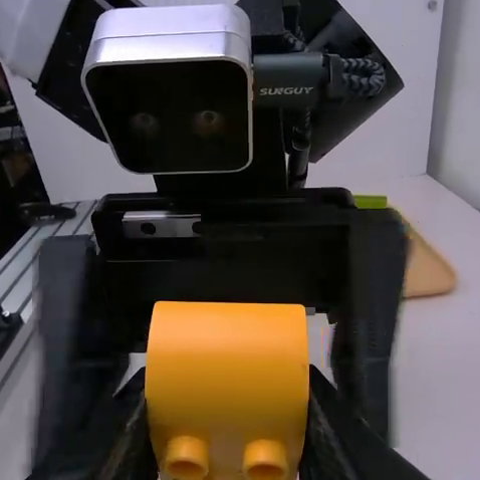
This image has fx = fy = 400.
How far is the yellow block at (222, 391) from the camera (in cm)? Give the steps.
Real size ≈ 3.1 cm
Edge pixels: (146, 391), (307, 391)
Apparent size = 307 - 146 = 161 px
Depth = focal length · real size / apparent size = 400 · 3.1 / 161 = 7.7 cm
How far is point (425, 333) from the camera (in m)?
0.428
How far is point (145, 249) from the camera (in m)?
0.146
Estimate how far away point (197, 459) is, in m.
0.075
